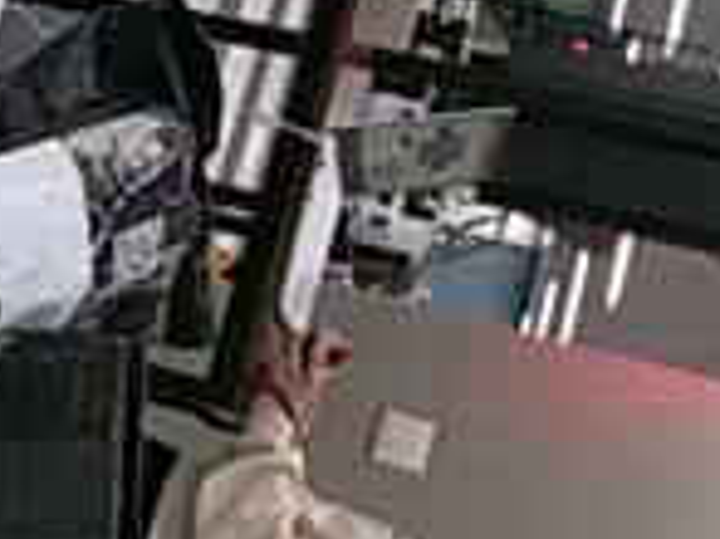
Question: Is the camera closer to the surface at <668, 144> than to the surface at <438, 516>?
1) No 2) Yes
Answer: 2)

Question: From where this photo was taken, how far away is the surface at <438, 443>?
1) 1.6 ft 2) 7.9 ft 3) 17.2 ft 4) 3.6 ft
Answer: 2)

Question: i need the depth for the surface at <271, 394>
1) 1.8 ft 2) 4.3 ft 3) 2.7 ft 4) 1.1 ft
Answer: 2)

Question: From where this photo was taken, how far away is the surface at <438, 448>?
1) 1.7 ft 2) 2.8 ft 3) 4.7 ft 4) 7.9 ft
Answer: 4)

Question: How far is it from the surface at <565, 198> over to the surface at <438, 448>?
1) 2.4 ft 2) 6.4 ft 3) 10.4 ft 4) 3.9 ft
Answer: 1)

Question: Quick sanity check: the surface at <663, 453> more than 3 ft out from the camera?
1) Yes 2) No
Answer: 1)

Question: Tell me the distance from the viewpoint to the surface at <565, 198>.
1) 1.4 ft 2) 6.3 ft 3) 13.3 ft 4) 3.0 ft
Answer: 2)

